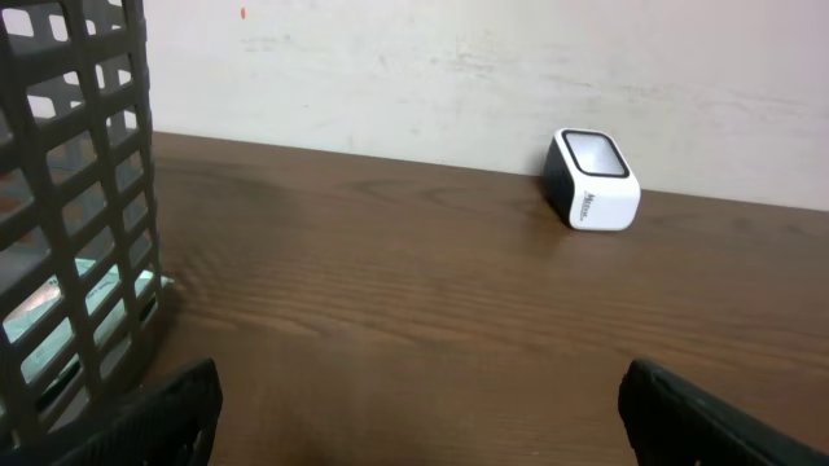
Q1. How far off are the gripper fingertips from the grey basket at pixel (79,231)? Answer in cm. Roughly is fine.
A1. 16 centimetres

